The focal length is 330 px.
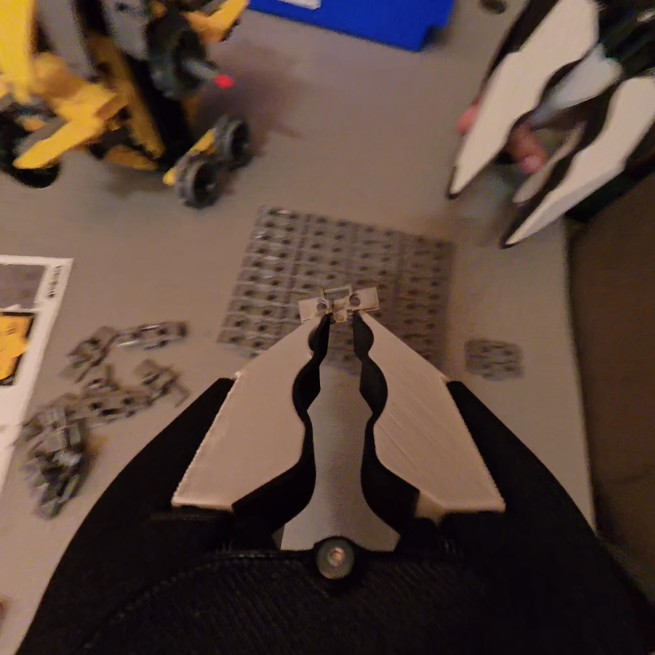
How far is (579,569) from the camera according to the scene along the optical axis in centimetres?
5.0

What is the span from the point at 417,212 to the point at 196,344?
8.14 inches

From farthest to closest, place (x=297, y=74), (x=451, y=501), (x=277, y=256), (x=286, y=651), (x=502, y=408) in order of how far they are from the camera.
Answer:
(x=297, y=74), (x=277, y=256), (x=502, y=408), (x=451, y=501), (x=286, y=651)

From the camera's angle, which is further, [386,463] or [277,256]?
[277,256]

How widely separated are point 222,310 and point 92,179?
0.156m

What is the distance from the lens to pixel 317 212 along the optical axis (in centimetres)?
27.8

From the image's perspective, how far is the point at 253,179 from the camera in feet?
0.942

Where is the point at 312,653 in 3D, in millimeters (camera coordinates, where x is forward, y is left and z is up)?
(39, 2, -42)

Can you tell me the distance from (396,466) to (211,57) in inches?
16.57

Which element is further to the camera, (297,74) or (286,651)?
(297,74)

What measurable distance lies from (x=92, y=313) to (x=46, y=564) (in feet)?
0.482

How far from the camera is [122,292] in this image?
23.8cm

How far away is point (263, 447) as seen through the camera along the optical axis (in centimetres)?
7.4

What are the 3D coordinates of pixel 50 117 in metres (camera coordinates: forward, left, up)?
(0.200, 0.155, 0.116)

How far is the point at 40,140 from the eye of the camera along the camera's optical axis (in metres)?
0.193

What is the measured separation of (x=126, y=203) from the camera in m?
0.269

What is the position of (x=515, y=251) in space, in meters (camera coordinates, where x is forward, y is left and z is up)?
(0.275, -0.159, 0.062)

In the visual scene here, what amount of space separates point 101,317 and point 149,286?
37 mm

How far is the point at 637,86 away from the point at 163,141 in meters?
0.286

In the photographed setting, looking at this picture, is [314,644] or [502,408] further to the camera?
[502,408]

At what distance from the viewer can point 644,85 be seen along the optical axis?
0.162m

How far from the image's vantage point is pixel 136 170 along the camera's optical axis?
0.928ft

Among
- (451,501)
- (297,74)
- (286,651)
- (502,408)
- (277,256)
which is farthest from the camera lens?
(297,74)
